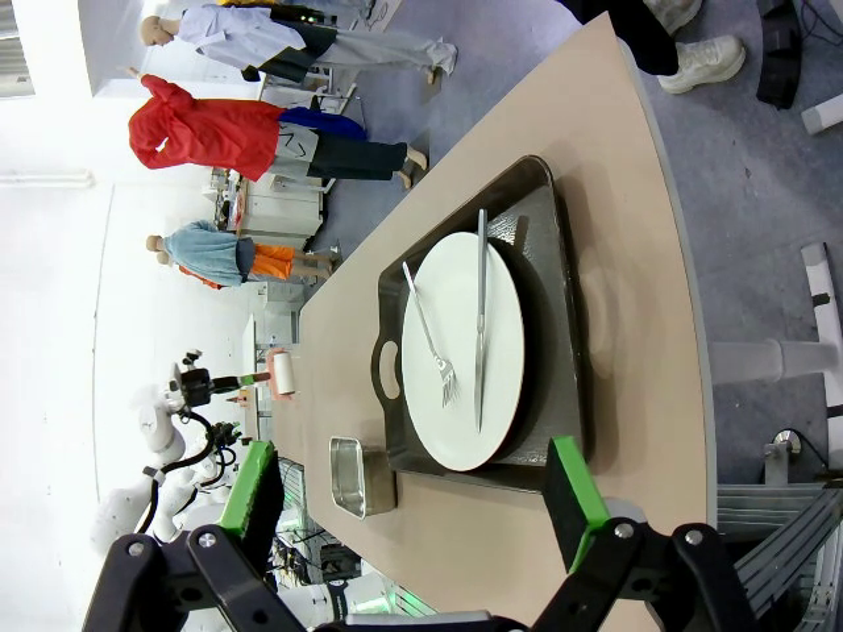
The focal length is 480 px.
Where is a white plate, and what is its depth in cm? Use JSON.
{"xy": [445, 279], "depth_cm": 55.1}
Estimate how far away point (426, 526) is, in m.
0.612
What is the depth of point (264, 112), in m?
2.061
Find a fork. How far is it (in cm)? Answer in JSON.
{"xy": [445, 369], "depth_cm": 54.7}
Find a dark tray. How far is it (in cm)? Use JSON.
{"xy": [528, 217], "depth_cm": 43.8}
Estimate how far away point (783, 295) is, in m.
0.880
